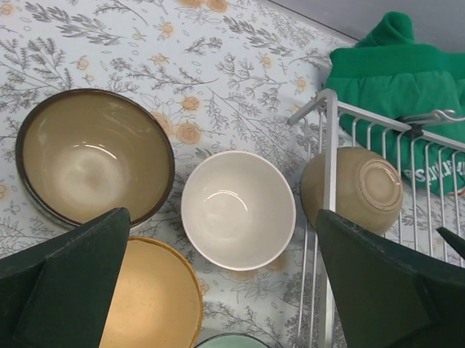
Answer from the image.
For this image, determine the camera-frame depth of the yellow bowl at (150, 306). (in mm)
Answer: That's 307 mm.
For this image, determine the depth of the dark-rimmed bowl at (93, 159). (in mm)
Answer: That's 274 mm.
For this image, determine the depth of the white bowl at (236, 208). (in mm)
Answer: That's 360 mm.
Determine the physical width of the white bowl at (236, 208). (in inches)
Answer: About 4.5 in.
